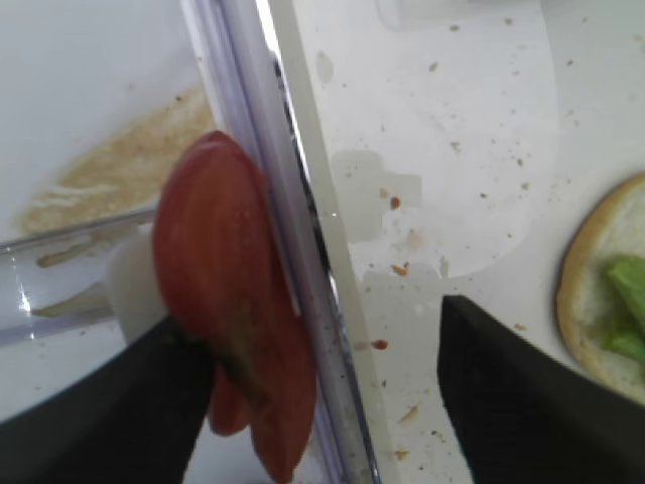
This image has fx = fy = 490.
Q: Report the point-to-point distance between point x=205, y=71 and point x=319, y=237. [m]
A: Estimated: 0.066 metres.
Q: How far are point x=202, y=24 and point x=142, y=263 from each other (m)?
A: ~0.081 metres
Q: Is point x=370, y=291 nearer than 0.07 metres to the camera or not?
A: No.
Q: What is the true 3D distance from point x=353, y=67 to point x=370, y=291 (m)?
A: Best guess: 0.078 metres.
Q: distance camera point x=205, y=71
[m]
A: Estimated at 0.157 metres.
